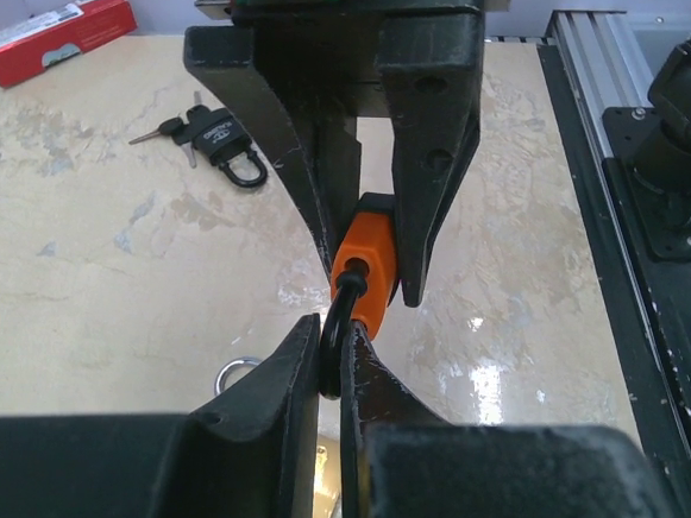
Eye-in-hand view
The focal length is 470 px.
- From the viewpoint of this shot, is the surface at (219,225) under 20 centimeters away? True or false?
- False.
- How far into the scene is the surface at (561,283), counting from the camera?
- 41.7 centimeters.
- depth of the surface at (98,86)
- 57.1 centimeters.
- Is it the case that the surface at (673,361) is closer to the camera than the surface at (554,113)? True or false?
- True.
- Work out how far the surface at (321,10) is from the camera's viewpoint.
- 10.9 centimeters.
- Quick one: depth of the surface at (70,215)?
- 47.1 centimeters.
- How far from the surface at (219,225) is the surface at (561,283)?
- 32.9 centimeters.
